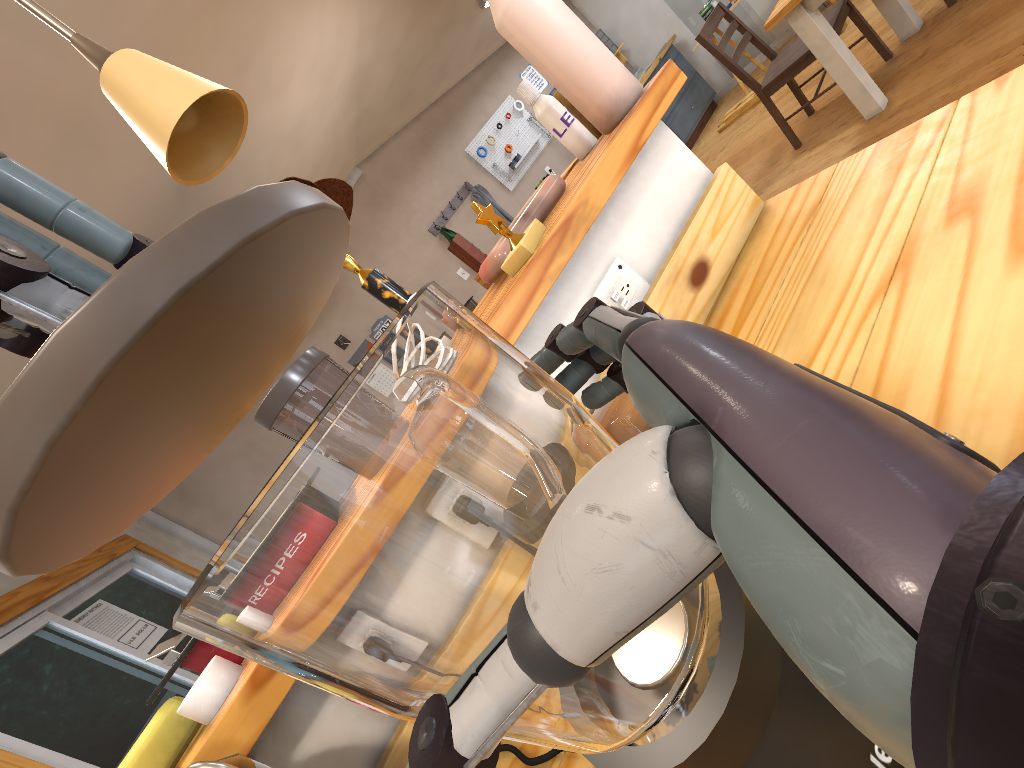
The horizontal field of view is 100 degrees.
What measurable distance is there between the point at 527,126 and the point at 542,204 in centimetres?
476.0

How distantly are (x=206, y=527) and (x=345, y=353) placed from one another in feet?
5.74

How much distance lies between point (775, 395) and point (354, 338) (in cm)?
416.4

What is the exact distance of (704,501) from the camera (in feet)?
0.25

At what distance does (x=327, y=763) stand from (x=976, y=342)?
2.304 feet

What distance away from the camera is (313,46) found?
7.411 feet

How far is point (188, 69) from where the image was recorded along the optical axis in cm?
154.8

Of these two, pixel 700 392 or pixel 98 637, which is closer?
pixel 700 392

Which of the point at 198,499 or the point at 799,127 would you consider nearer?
the point at 799,127

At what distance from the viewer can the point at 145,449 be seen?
0.430 feet

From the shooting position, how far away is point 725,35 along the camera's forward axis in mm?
2657

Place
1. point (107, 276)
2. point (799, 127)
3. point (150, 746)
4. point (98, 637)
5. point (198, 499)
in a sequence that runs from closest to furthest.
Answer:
1. point (107, 276)
2. point (150, 746)
3. point (98, 637)
4. point (799, 127)
5. point (198, 499)

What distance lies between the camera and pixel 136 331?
0.09 metres

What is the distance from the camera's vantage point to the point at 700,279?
65.9 centimetres

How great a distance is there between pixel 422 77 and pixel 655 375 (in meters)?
4.64

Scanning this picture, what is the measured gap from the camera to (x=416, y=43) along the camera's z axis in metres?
3.30

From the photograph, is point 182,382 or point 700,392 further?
point 182,382

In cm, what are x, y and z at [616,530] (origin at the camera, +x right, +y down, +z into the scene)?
(2.0, 2.7, 8.1)

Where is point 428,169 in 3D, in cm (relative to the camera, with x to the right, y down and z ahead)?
(-83.3, -213.9, 432.1)

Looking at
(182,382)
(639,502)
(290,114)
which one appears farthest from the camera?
(290,114)

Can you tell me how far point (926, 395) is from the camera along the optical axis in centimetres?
33.2

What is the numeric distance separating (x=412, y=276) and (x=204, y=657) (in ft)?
13.03

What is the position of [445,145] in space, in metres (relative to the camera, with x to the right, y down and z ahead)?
(-0.676, -2.425, 4.406)
